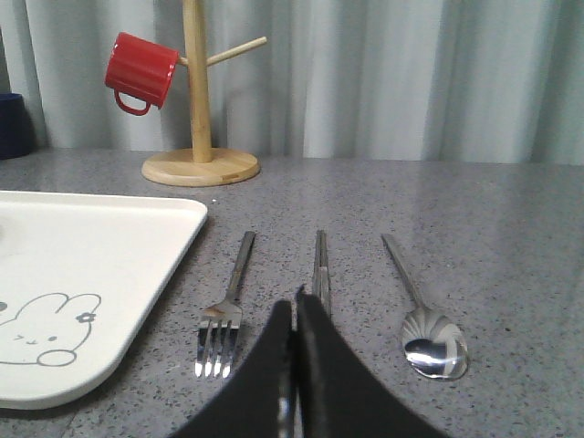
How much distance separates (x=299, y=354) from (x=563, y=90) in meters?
0.684

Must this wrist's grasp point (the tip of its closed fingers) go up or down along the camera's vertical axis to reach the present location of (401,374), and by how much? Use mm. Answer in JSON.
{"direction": "down", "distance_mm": 59}

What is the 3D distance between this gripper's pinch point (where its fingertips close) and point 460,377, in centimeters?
16.8

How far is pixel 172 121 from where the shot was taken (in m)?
0.671

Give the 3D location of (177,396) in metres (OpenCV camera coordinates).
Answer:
(-0.056, 0.095, 0.229)

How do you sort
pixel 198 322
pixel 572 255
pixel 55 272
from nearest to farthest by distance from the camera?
1. pixel 198 322
2. pixel 55 272
3. pixel 572 255

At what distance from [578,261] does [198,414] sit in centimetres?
40.0

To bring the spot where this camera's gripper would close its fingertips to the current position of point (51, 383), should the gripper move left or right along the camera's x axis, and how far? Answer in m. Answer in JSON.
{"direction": "left", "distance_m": 0.124}

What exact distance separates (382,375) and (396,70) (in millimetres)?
480

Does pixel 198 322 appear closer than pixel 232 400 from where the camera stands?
No

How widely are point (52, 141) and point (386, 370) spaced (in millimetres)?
626

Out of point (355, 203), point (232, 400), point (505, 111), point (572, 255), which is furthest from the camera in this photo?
point (505, 111)

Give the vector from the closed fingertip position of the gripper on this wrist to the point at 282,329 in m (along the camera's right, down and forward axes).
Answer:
(-0.004, -0.006, -0.022)

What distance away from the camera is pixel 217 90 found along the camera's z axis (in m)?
0.645

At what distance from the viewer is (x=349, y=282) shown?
1.102ft

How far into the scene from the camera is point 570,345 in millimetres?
273

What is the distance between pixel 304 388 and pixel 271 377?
0.058 ft

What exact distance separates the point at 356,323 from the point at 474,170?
1.368 ft

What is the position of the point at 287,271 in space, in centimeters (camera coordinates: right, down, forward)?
(-0.1, 4.9, 34.8)

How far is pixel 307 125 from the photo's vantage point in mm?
657

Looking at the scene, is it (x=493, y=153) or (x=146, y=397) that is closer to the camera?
(x=146, y=397)

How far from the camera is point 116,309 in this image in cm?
29.4

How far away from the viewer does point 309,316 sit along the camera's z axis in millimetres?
100

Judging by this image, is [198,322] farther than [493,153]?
No

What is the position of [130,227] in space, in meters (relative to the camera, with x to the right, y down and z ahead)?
(-0.145, 0.018, 0.412)

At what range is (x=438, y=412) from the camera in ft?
0.730

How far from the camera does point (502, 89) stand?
62.5cm
